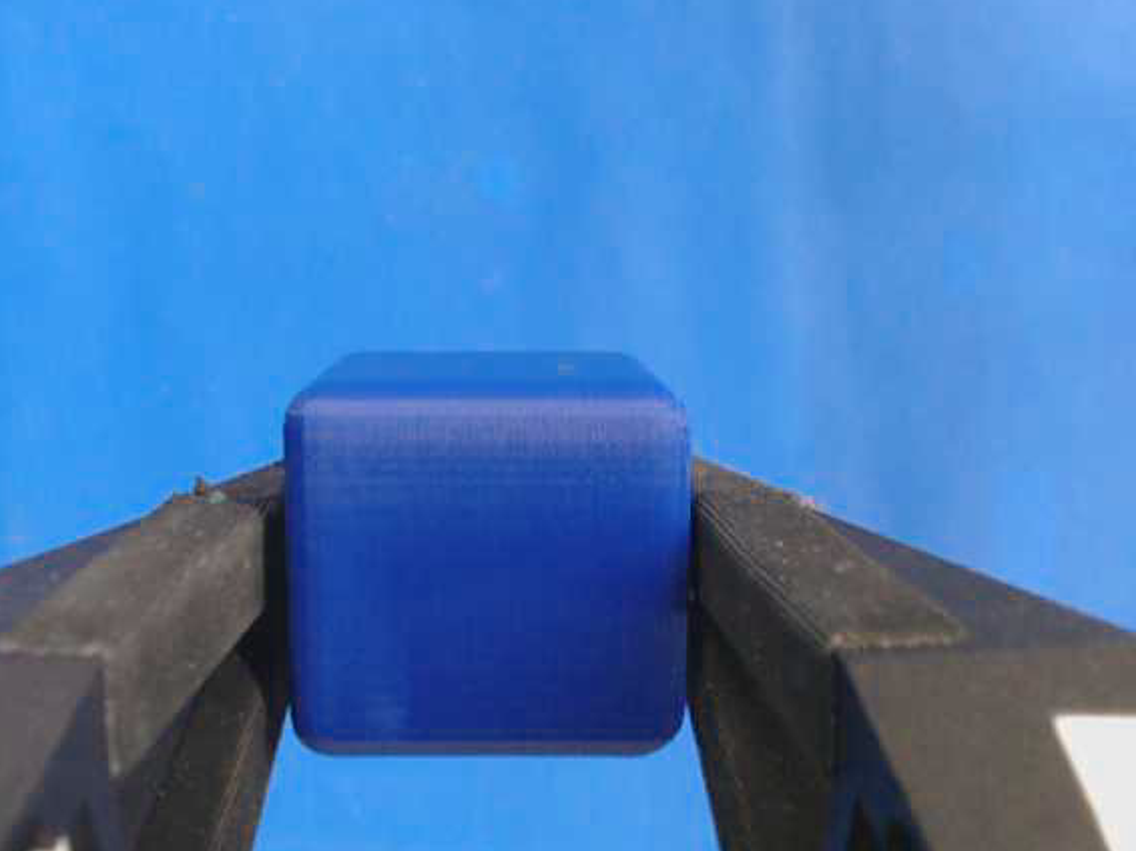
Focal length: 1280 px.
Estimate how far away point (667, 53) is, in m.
0.359
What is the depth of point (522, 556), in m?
0.132
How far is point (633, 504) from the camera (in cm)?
13.1
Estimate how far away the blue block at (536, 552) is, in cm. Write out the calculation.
Actual span: about 4.1 cm
Edge pixels: (288, 552), (687, 552)
Span in the image = 687 - 288 = 399 px
Depth = focal length * actual span / span in the image = 1280 * 4.1 / 399 = 13.2 cm
